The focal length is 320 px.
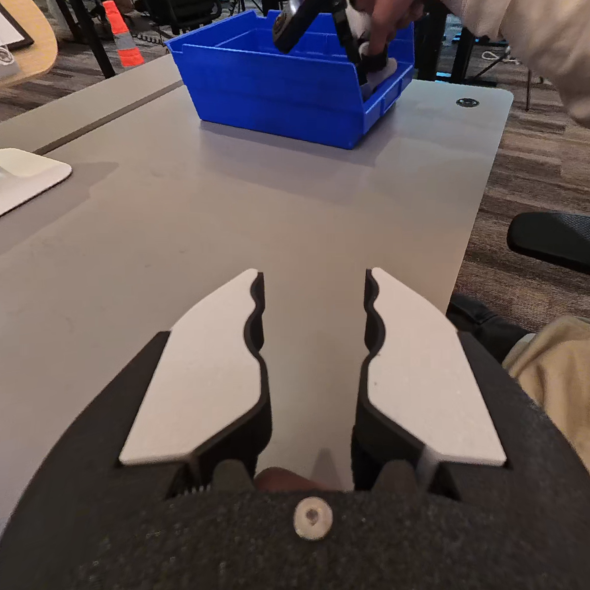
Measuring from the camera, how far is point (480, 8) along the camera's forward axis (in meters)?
0.307

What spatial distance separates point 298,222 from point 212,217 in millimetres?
97

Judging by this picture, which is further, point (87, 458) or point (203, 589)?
point (87, 458)

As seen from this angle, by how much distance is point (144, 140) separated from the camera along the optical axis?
0.497m

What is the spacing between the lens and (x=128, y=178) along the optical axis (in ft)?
1.403

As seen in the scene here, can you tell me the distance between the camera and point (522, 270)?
119.2 cm

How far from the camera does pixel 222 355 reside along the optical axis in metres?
0.085

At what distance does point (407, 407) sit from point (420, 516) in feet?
0.077

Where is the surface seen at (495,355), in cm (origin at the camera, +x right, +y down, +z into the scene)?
(24.2, 7.3, 36.7)

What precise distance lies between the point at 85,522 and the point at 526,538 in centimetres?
7.0

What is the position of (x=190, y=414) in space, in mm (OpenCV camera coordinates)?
(-22, 26, 71)

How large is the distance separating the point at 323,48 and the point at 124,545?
65.9 centimetres

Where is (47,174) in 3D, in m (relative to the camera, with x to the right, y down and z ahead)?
(-0.318, -0.156, 0.443)

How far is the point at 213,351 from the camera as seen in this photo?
8.7cm

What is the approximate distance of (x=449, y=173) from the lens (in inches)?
14.74

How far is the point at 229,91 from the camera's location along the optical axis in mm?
452

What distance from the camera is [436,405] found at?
69mm

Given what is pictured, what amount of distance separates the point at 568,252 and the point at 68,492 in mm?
442

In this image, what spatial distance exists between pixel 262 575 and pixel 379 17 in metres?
0.506
